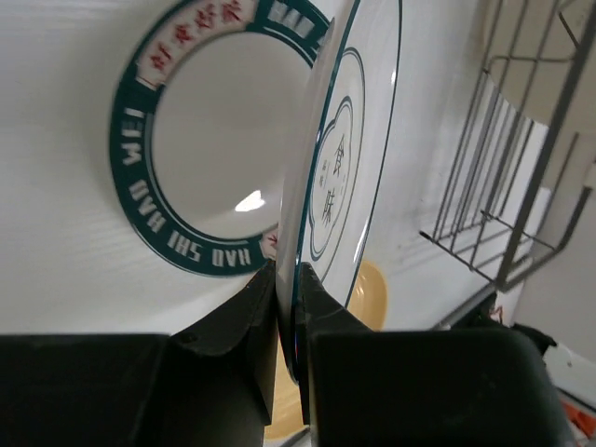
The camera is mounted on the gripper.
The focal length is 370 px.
Q1. Could you estimate how far the white plate at (340,176) is from the camera? Tell me briefly.
A1. The white plate at (340,176) appears at a camera distance of 7.0 inches.

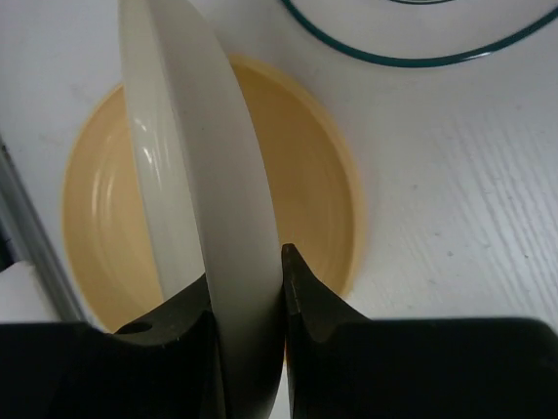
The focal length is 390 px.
Q2. Could you estimate how far the cream plate at (201,200) is from the camera? Tell me briefly.
A2. The cream plate at (201,200) appears at a camera distance of 3.2 inches.

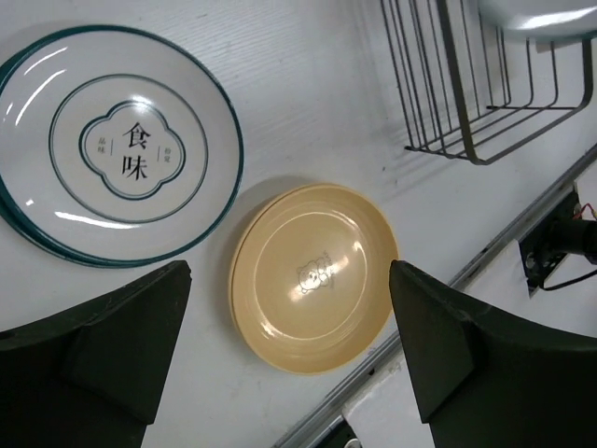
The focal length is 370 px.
Q3. Could you estimate how far the metal rail at (474,268) is from the camera? Tell me briefly.
A3. The metal rail at (474,268) appears at a camera distance of 22.3 inches.

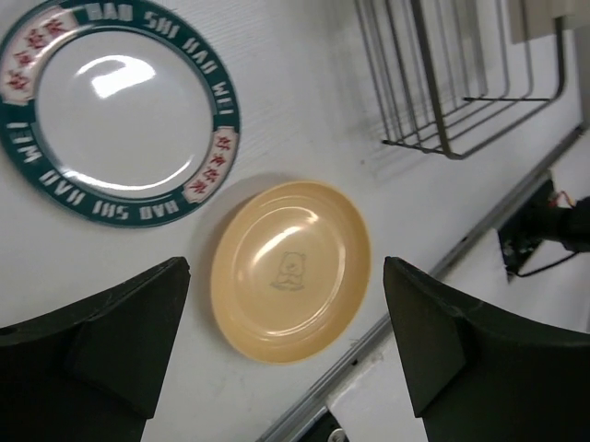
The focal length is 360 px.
Q4. Could you estimate how far the ringed plate at (120,110) is from the camera? Tell me briefly.
A4. The ringed plate at (120,110) appears at a camera distance of 11.4 inches.

